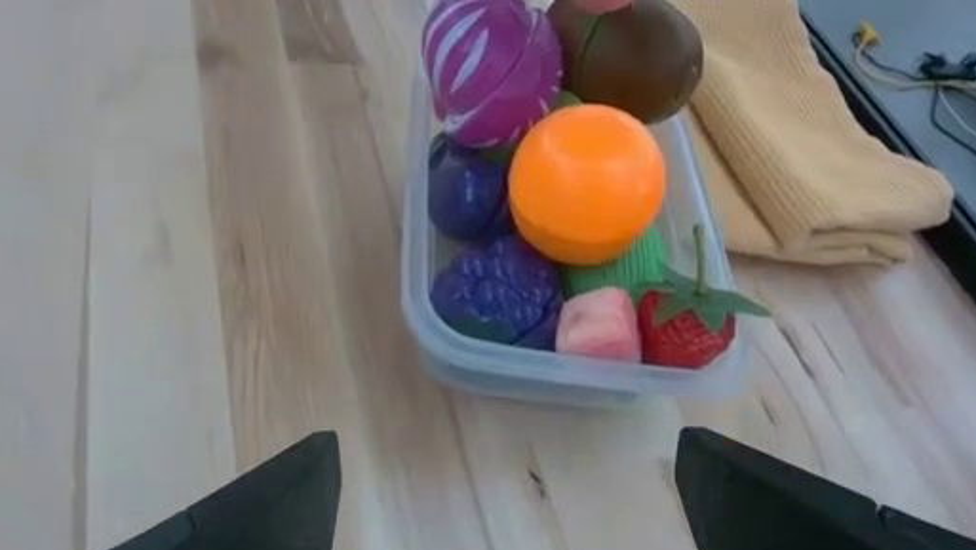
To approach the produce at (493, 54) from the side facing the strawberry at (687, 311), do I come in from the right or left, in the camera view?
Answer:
right
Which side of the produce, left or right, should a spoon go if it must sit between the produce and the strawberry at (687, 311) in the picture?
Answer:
right
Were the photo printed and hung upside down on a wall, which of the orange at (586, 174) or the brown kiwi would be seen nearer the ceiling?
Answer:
the orange
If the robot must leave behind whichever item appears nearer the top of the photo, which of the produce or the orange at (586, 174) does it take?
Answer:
the orange
